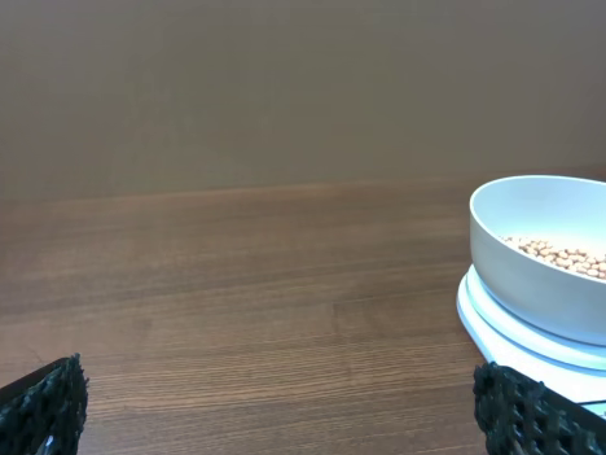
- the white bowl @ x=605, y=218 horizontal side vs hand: right
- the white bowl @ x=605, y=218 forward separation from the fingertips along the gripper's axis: 10 inches
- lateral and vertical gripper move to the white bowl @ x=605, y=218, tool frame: 11 inches right / 3 inches down
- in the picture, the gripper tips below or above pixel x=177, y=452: above
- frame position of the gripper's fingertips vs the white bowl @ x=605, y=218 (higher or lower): lower
